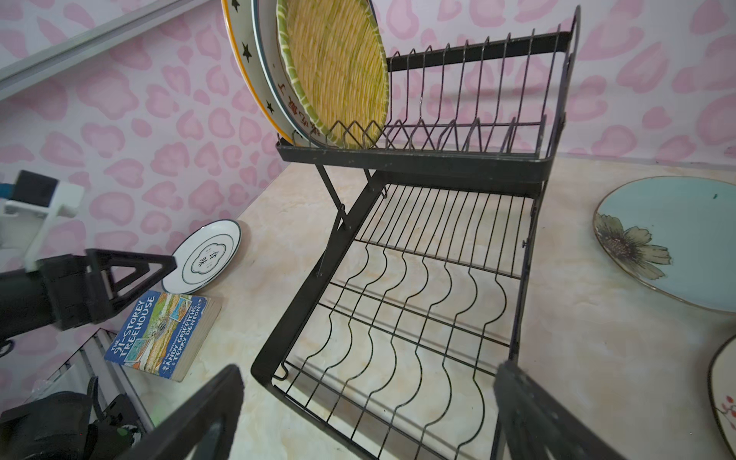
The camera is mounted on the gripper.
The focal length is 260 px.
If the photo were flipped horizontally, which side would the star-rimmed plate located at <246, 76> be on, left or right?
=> right
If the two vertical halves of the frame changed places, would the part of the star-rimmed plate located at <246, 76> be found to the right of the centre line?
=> yes
